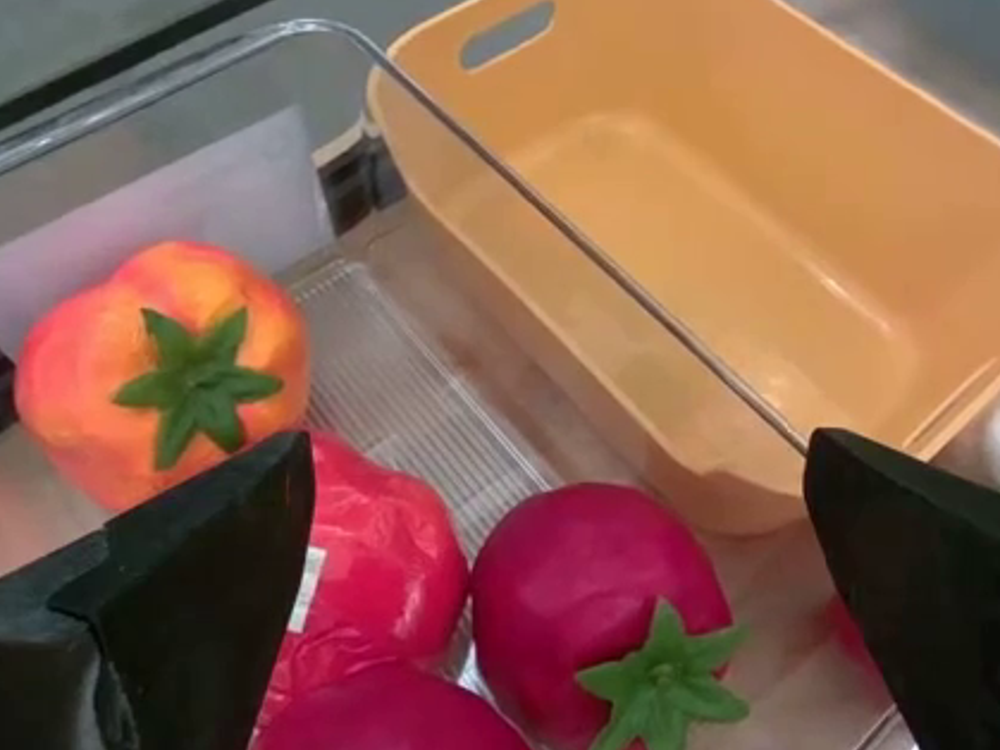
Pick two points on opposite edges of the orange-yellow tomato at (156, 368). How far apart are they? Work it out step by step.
Real span ≈ 7.8 cm
Opposite edges: (30, 431), (293, 301)
Span in the image = √((293 − 30)² + (431 − 301)²) = 293 px
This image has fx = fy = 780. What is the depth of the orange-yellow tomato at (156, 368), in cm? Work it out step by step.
Distance from the camera = focal length × real span ÷ span in the image = 780 × 7.8 ÷ 293 = 20.8 cm
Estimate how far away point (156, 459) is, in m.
0.207
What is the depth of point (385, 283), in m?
0.301
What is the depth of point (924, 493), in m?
0.083
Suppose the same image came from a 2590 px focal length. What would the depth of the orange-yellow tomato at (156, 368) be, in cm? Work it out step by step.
Distance from the camera = focal length × real span ÷ span in the image = 2590 × 7.8 ÷ 293 = 68.9 cm
